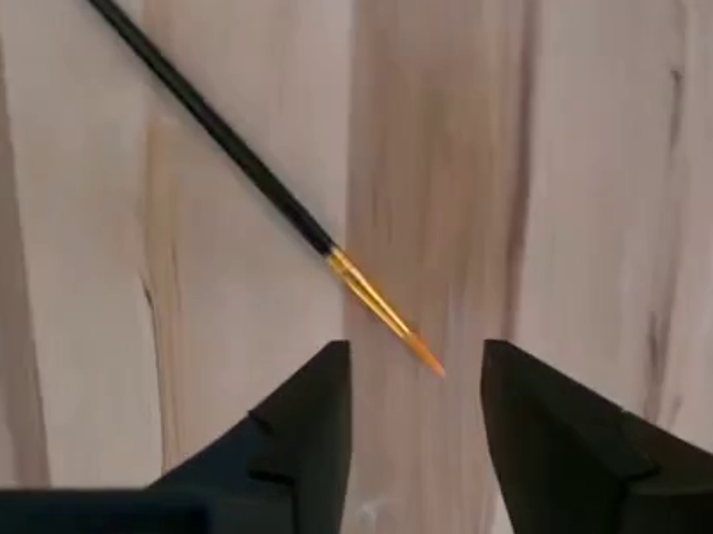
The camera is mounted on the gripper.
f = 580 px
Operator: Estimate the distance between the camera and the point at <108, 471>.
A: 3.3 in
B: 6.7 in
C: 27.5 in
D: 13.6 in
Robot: B
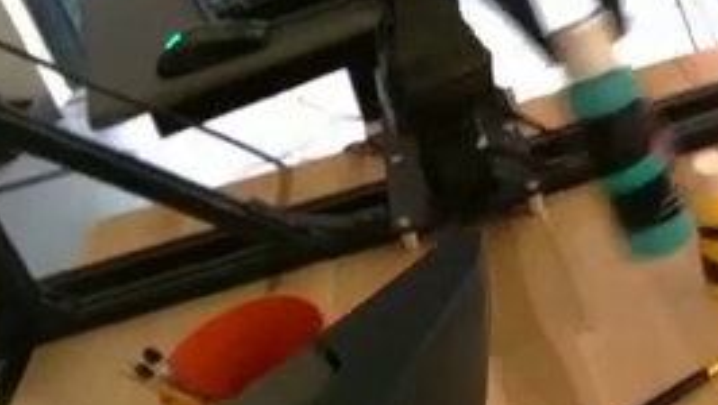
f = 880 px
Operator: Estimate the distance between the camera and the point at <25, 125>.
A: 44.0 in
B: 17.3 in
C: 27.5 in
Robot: C
